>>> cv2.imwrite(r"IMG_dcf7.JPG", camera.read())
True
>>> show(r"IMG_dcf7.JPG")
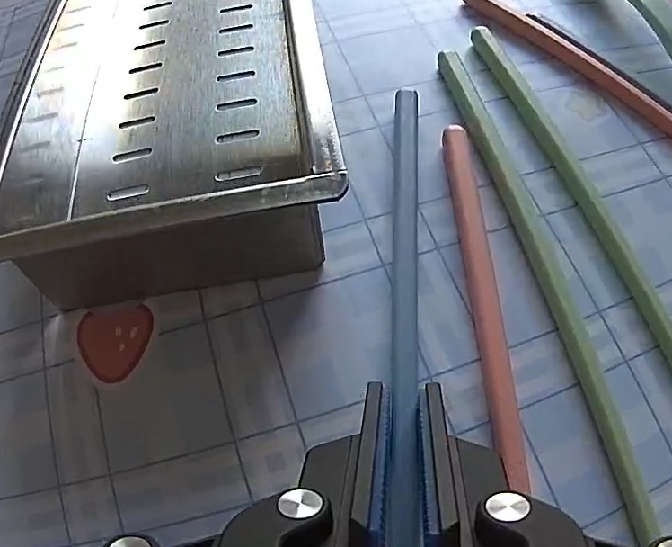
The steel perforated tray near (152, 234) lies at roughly 12.3 cm from the camera.
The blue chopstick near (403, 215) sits 15.8 cm from the camera.
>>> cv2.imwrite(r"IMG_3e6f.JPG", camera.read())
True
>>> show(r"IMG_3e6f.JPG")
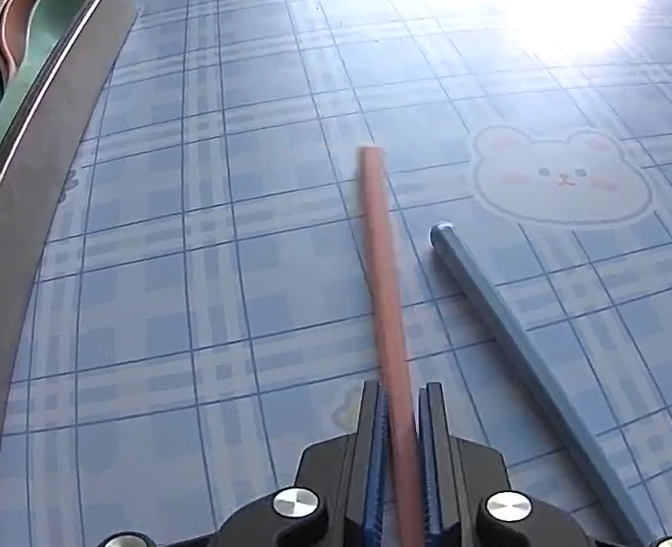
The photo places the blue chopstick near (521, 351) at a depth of 13.5 cm.
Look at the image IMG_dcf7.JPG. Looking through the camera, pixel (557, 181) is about 16.2 cm away.
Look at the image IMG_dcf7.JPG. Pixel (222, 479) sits 12.5 cm from the camera.
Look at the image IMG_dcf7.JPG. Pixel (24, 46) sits 22.2 cm from the camera.
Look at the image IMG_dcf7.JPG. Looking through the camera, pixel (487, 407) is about 12.9 cm away.
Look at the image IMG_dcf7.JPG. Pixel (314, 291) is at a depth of 14.8 cm.
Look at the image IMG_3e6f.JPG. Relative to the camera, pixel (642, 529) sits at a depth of 10.5 cm.
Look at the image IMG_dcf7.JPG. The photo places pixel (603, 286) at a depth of 14.3 cm.
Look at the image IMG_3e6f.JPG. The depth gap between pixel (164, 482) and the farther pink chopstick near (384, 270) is 3.2 cm.
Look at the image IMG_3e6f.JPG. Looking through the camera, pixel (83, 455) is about 12.6 cm away.
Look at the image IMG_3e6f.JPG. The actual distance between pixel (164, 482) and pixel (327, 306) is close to 6.3 cm.
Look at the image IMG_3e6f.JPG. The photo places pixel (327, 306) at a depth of 15.0 cm.
